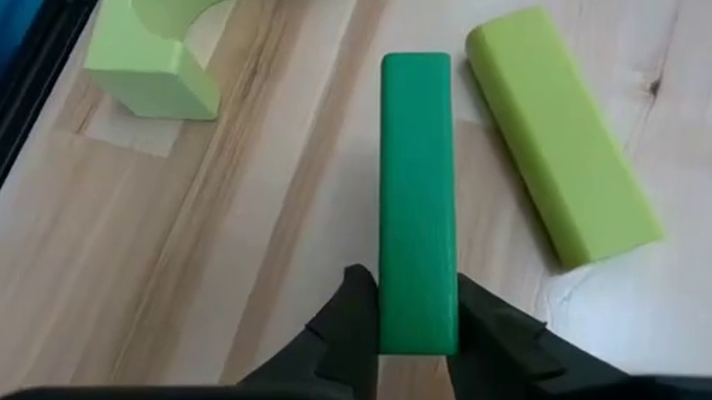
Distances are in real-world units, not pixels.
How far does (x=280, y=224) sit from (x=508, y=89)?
7.7cm

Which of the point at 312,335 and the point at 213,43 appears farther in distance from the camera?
the point at 213,43

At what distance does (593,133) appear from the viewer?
0.122m

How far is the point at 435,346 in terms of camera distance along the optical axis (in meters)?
0.080

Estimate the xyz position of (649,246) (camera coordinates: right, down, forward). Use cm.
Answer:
(8.1, 1.3, 12.4)

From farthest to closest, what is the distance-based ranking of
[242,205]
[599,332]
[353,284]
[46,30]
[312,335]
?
1. [46,30]
2. [242,205]
3. [599,332]
4. [353,284]
5. [312,335]

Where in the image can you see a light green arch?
(163, 31)

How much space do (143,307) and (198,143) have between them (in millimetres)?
54

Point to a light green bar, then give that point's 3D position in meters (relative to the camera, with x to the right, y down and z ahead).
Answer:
(562,132), at (0.056, -0.018, 0.123)

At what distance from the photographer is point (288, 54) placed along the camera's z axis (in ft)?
0.520

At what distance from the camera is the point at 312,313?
0.132 m

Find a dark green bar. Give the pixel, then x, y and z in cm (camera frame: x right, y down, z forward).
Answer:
(419,190), at (1.2, -0.2, 8.7)

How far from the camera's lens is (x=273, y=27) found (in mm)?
163

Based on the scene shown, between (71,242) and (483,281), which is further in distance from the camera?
(71,242)

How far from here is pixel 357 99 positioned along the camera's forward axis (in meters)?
0.150

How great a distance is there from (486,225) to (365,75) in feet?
0.205

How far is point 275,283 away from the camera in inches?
5.33

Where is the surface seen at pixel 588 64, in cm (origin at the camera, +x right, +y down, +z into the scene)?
(7.3, -4.3, 14.3)

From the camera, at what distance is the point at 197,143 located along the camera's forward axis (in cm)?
15.3

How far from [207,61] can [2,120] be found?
0.076 metres
